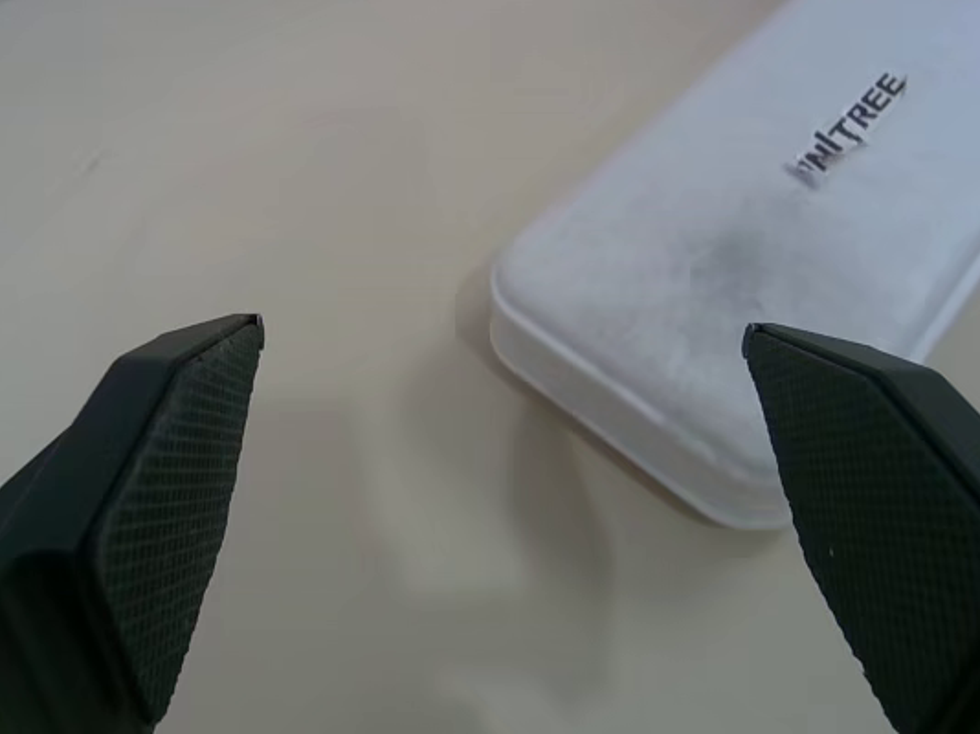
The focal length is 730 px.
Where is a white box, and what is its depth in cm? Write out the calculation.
Location: (722, 224)
Opposite edges: (678, 101), (947, 326)
Size in the image = √((947 - 678)² + (326 - 101)²) = 351 px
Actual size ≈ 7.4 cm
Distance = focal length · actual size / size in the image = 730 · 7.4 / 351 = 15.4 cm
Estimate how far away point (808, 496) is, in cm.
8.6
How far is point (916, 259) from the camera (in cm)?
14.0
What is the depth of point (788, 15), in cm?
19.1
